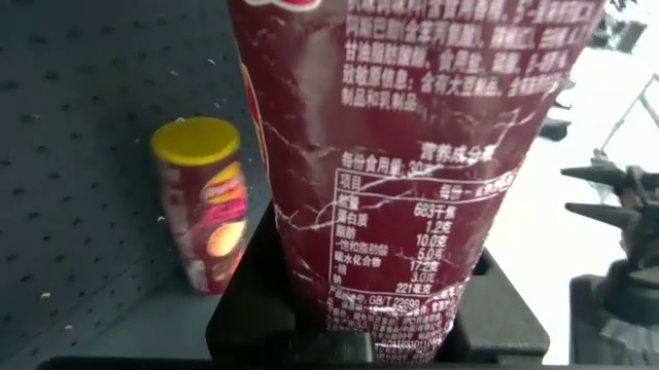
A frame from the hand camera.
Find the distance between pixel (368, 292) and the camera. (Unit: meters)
Relative to the camera, pixel (368, 292) sits at a depth of 0.066 m.

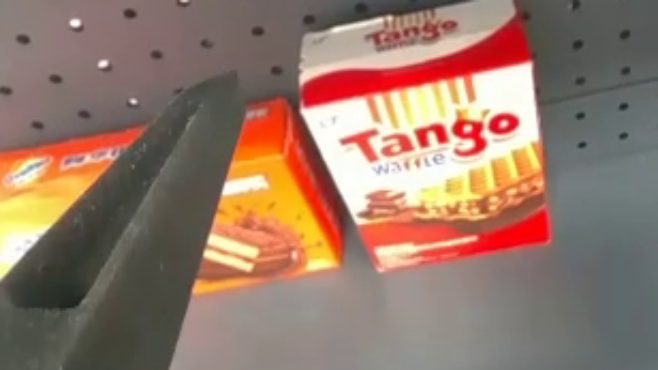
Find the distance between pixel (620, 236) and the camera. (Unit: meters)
Relative to the camera, pixel (620, 236) sits at a depth of 0.367 m.

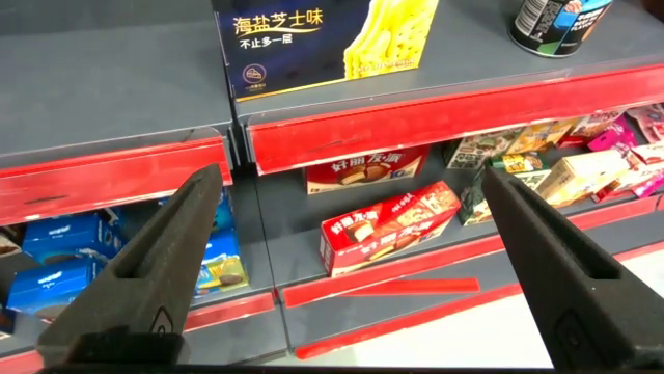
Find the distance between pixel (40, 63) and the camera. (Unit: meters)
Relative to the camera, pixel (40, 63) sits at a depth of 0.291 m.

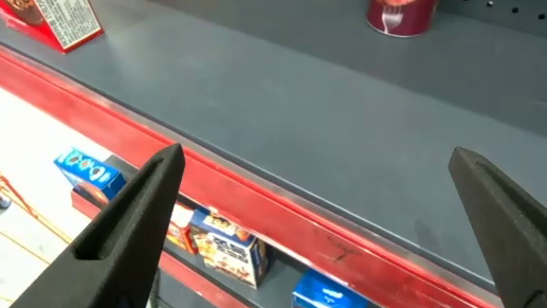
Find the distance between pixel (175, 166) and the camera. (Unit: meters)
Relative to the camera, pixel (175, 166) sits at a depth of 0.113 m.

